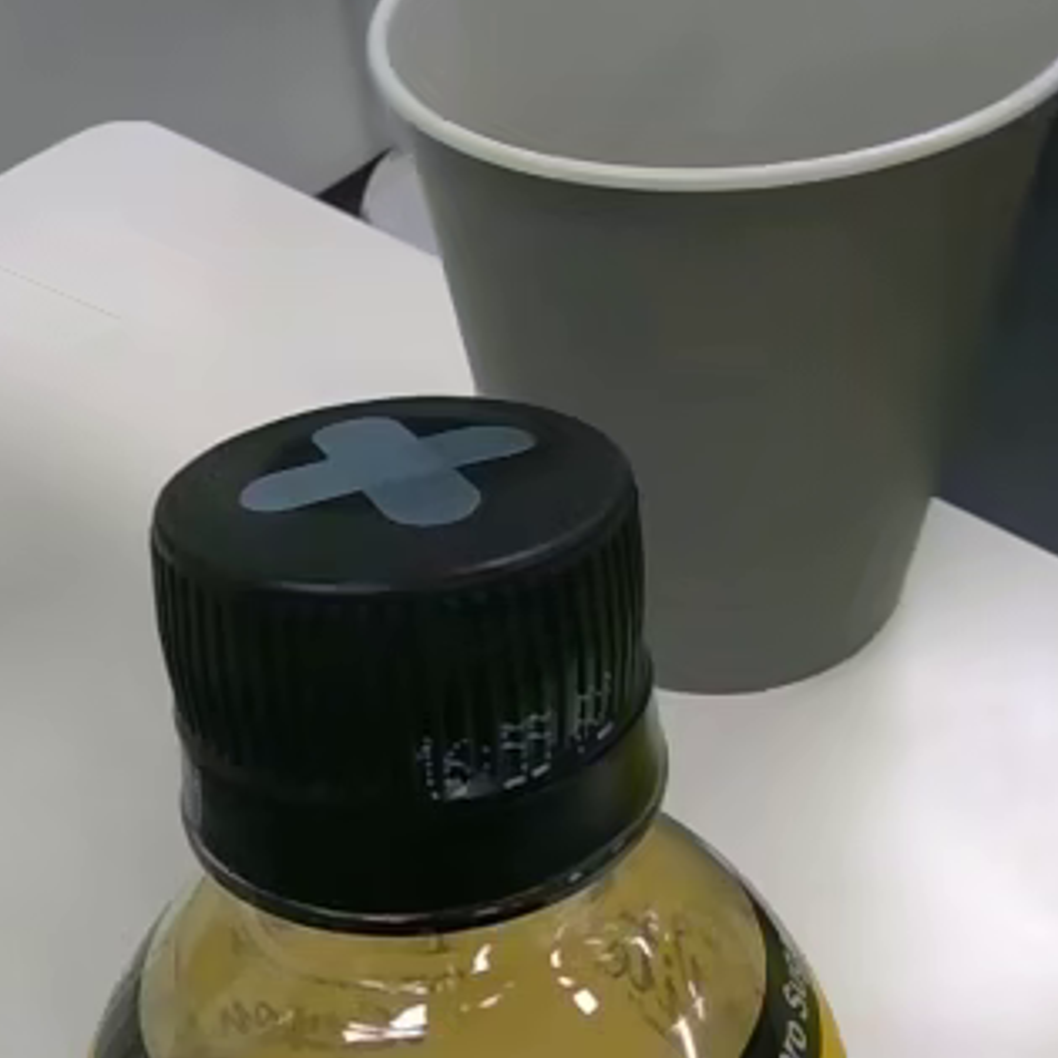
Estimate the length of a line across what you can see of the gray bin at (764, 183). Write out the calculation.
Real span ≈ 17.6 cm
Edge pixels: (414, 139), (978, 338)
Span in pixels = √((978 − 414)² + (338 − 139)²) = 598 px
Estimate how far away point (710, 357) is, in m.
0.36
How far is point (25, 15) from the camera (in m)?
1.63
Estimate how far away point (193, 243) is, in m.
0.75
